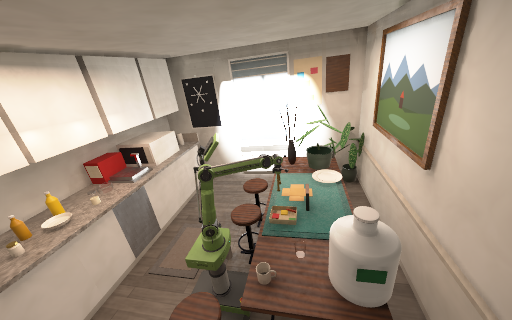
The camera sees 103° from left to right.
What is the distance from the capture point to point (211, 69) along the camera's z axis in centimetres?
396.5

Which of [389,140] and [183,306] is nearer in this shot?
[183,306]

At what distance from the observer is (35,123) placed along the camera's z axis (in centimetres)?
190.9

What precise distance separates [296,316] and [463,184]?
4.466 feet

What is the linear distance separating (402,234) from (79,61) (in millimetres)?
4083

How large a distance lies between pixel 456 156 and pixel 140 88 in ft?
12.355

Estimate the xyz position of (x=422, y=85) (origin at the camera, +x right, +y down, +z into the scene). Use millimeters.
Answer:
(1426, -638, 1753)

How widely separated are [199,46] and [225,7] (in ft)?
6.135

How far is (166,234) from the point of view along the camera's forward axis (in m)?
3.192

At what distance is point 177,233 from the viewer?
3151 mm

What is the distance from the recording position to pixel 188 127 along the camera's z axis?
4.586m

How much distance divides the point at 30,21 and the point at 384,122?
10.916 feet

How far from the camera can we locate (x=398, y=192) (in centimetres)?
225.3

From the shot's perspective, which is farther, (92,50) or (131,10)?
(92,50)

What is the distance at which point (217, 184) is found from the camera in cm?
447.4

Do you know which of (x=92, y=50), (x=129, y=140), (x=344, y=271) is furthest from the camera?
(x=129, y=140)

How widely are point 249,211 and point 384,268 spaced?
1596 millimetres

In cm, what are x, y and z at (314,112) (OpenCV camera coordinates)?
(111.7, -90.7, 390.8)

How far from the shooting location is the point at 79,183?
278.2 centimetres

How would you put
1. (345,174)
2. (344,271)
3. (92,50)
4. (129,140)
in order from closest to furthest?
1. (344,271)
2. (92,50)
3. (129,140)
4. (345,174)

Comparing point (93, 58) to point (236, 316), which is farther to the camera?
point (93, 58)

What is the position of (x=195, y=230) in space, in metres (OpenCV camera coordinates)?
(-0.934, 1.088, 3.160)

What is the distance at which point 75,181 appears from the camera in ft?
8.970
